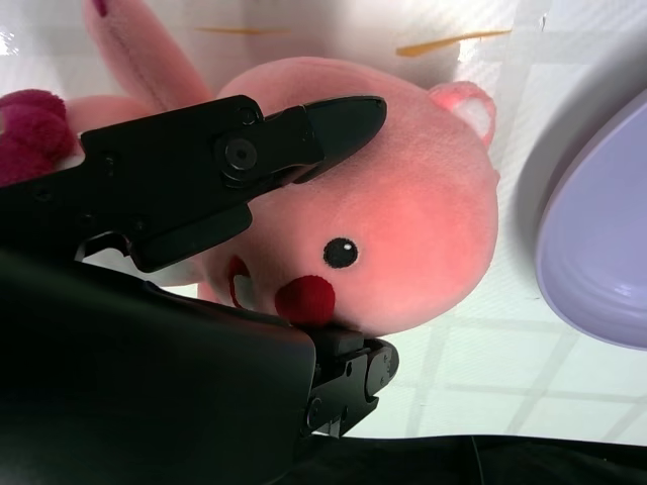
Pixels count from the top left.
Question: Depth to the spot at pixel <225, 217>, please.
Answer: About 8.4 cm

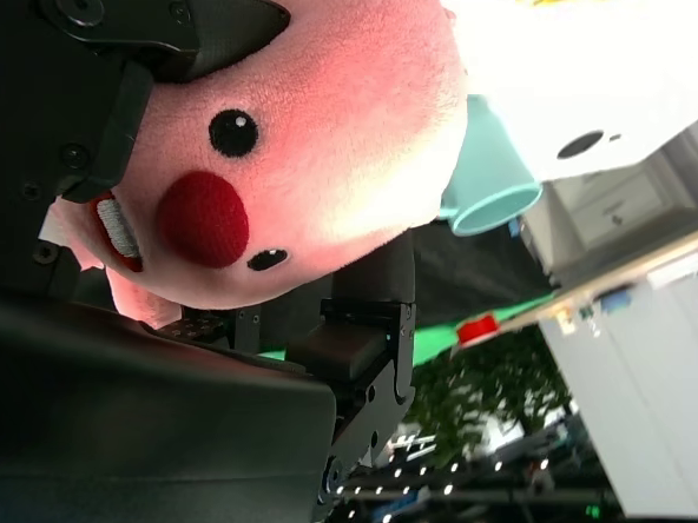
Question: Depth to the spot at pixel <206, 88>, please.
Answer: About 7.6 cm

